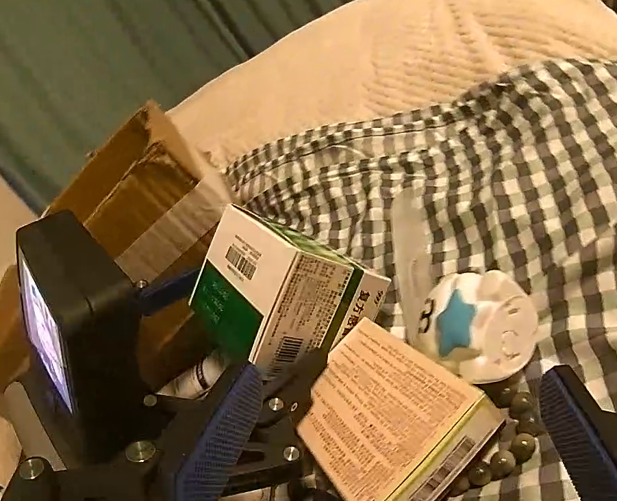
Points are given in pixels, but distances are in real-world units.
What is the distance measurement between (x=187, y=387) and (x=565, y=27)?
1.425ft

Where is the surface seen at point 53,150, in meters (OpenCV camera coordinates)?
(-0.966, -0.355, 1.331)

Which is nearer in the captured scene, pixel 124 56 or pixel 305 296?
pixel 305 296

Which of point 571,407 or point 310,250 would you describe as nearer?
point 571,407

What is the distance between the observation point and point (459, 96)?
32.6 cm

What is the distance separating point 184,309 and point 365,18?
42.8 cm

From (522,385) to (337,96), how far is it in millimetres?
357

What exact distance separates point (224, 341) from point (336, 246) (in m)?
0.137

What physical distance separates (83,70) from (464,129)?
1.733 m

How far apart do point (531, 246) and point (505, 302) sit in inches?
2.92

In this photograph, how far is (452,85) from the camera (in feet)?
1.140

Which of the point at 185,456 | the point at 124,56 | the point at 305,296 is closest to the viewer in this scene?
the point at 185,456

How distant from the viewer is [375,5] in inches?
19.75

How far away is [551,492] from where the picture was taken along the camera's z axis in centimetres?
12.7

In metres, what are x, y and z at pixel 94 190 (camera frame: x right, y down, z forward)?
(-0.254, -0.068, 0.447)

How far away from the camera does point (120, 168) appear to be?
44.8 centimetres

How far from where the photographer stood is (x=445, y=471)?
0.499ft

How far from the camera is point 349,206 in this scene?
35.1 cm

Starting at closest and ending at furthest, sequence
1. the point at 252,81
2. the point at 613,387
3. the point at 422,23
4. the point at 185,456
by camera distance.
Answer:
the point at 185,456 < the point at 613,387 < the point at 422,23 < the point at 252,81

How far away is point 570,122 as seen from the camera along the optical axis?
231mm

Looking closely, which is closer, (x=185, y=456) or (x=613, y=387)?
(x=185, y=456)

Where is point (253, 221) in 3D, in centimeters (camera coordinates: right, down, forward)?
(-3.2, -1.6, 24.0)

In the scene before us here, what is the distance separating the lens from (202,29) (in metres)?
2.223
